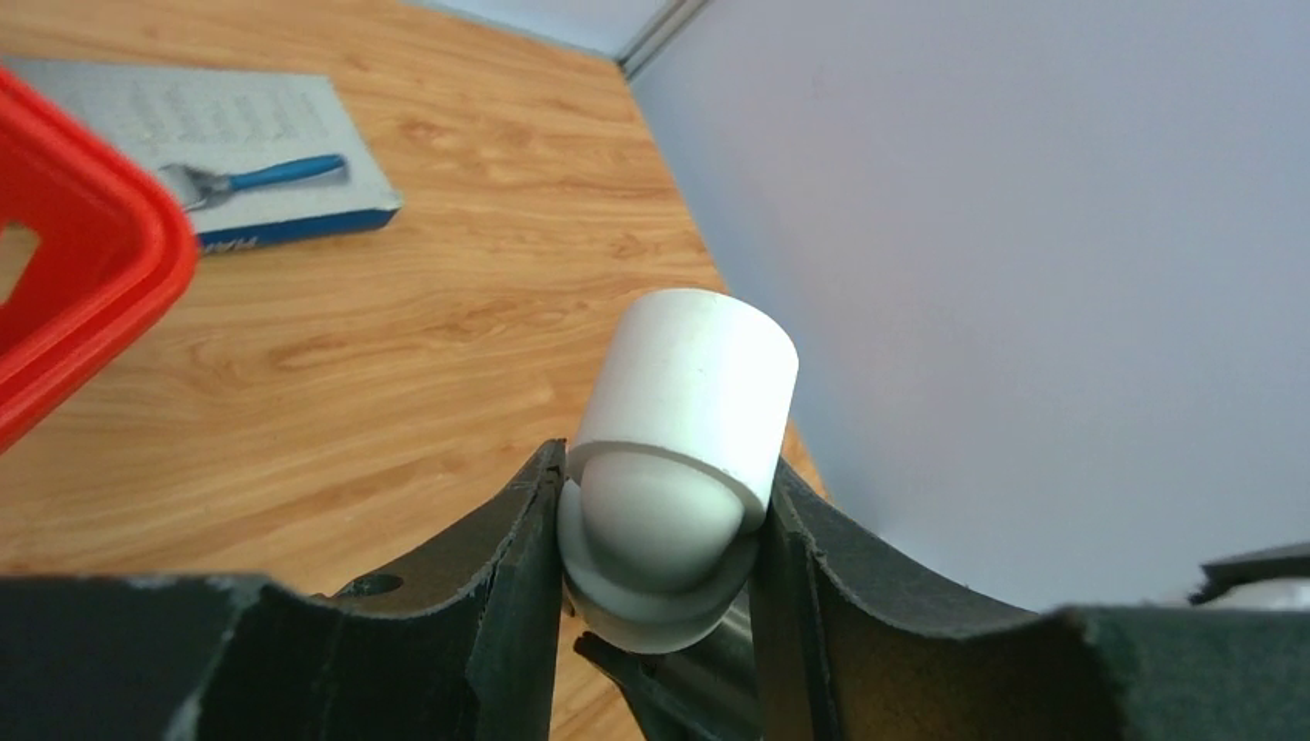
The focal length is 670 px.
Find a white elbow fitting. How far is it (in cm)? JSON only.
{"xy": [675, 448], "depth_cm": 9.7}
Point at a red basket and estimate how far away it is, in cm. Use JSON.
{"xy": [111, 266], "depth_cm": 16.7}
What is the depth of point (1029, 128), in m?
0.679
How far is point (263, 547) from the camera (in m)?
0.365
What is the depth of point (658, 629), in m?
0.107
